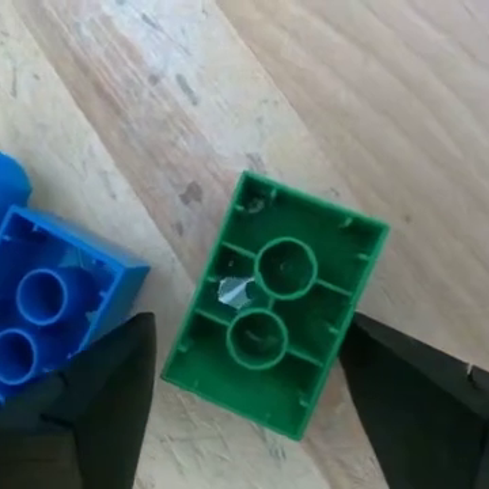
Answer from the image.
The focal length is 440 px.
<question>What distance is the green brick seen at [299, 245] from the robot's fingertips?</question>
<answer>That's about 3.1 centimetres.</answer>
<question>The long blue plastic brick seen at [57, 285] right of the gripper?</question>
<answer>no</answer>
